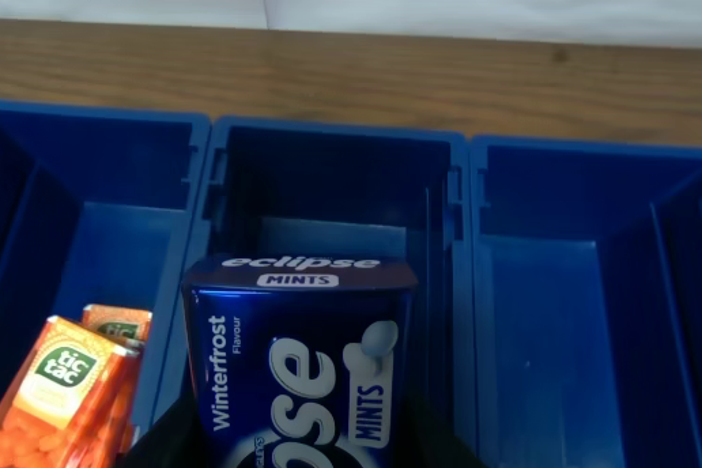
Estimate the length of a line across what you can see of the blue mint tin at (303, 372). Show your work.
True size ~ 3.2 cm
Edge pixels: (192, 372), (402, 372)
Size in pixels = 402 - 192 = 210 px
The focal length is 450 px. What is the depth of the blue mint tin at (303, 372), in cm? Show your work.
Distance = focal length * true size / size in pixels = 450 * 3.2 / 210 = 6.9 cm
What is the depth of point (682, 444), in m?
0.173
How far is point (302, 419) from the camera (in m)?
0.067
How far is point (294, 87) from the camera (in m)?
0.283
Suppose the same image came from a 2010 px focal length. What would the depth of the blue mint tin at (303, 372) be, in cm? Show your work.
Distance = focal length * true size / size in pixels = 2010 * 3.2 / 210 = 30.6 cm
